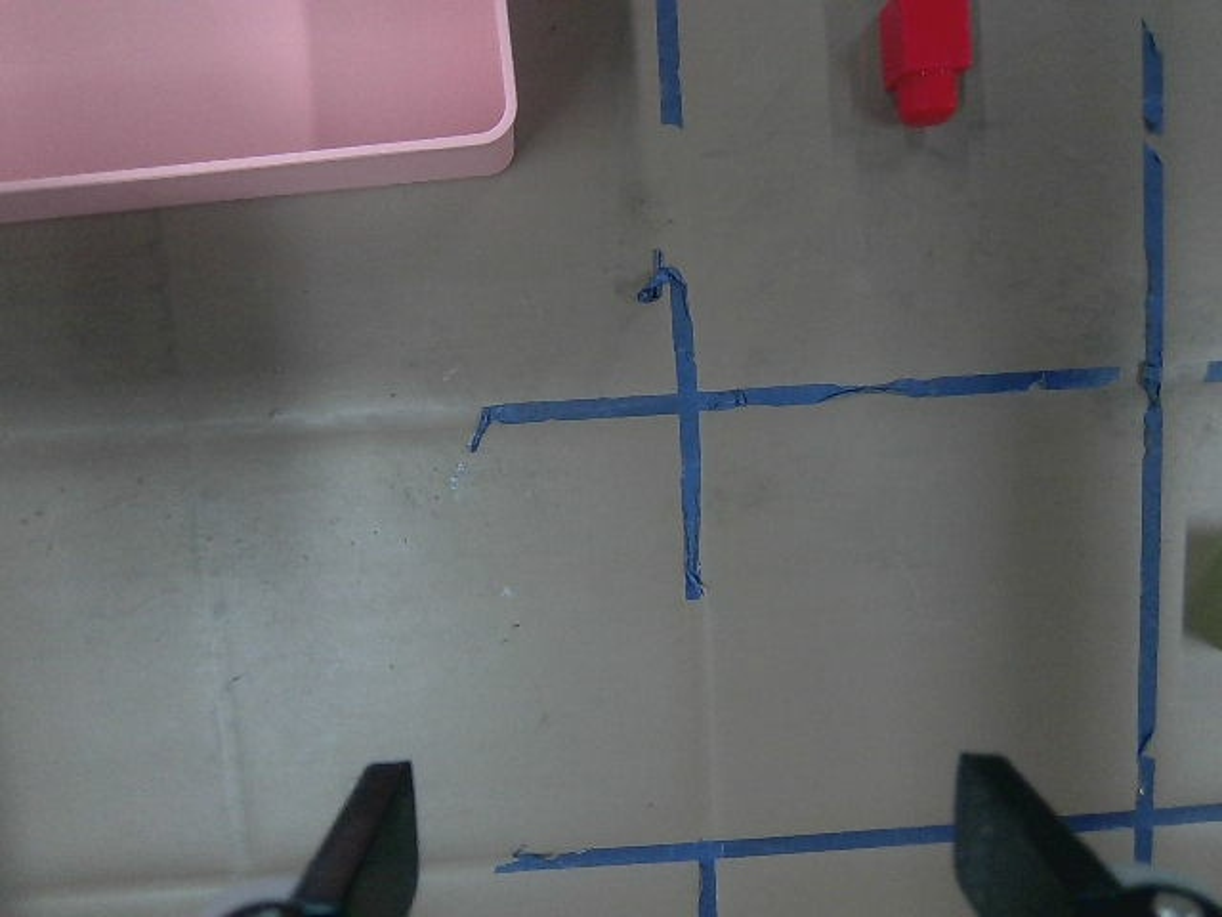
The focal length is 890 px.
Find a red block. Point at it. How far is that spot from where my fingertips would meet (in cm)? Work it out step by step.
Where the fingertips would meet: pixel (680, 778), depth: about 16.0 cm
Red block: pixel (927, 33), depth: about 39.9 cm
Forward = object depth - fingertip depth = 39.9 - 16.0 = 23.9 cm
Right of the fingertips: about 12.9 cm
Down from the fingertips: about -24.9 cm
Total distance = sqrt(forward^2 + right^2 + down^2) = sqrt(23.9^2 + 12.9^2 + (-24.9)^2) = 36.8 cm
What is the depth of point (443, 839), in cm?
47.2
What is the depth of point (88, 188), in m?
0.343
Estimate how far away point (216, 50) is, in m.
0.420
